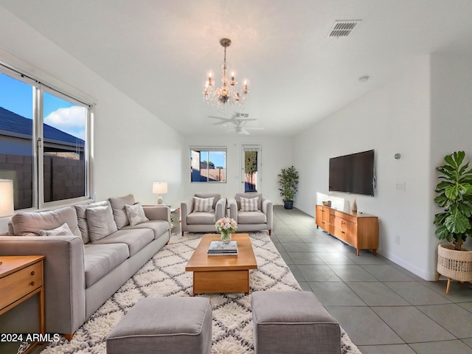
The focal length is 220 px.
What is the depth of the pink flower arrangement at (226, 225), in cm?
299.6
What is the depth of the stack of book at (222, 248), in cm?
273.6
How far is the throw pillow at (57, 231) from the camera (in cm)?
218.1
